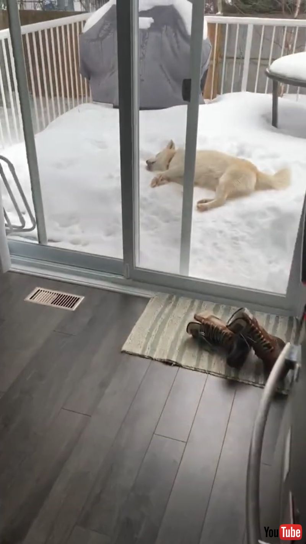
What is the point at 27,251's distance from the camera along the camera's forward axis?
2.47 metres

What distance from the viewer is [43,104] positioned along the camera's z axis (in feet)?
7.70

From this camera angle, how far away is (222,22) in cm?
234

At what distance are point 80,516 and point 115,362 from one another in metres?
0.63

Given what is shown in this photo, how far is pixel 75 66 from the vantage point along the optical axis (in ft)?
6.99

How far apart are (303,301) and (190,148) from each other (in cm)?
81

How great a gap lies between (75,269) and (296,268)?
109cm

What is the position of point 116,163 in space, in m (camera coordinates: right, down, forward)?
(-0.20, -0.59, 2.53)

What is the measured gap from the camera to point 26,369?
180 cm

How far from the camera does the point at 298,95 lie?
7.89 feet

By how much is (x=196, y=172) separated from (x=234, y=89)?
0.54 m

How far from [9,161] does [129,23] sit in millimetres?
1051

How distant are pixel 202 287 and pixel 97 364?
0.66 m

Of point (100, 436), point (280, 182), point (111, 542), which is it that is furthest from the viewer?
point (280, 182)

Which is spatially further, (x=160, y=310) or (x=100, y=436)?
(x=160, y=310)

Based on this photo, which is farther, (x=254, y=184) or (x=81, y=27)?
(x=254, y=184)

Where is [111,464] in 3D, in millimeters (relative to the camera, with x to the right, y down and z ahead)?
(-128, 599, 1446)

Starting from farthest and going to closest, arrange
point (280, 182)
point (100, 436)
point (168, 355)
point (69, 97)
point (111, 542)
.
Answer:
point (280, 182)
point (69, 97)
point (168, 355)
point (100, 436)
point (111, 542)

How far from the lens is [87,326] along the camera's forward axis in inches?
79.5

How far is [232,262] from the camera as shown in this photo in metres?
2.41

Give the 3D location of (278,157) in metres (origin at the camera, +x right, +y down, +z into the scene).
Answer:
(0.77, -0.70, 2.83)

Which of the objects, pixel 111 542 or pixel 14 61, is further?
pixel 14 61

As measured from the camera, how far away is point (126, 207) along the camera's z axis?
2.15 metres
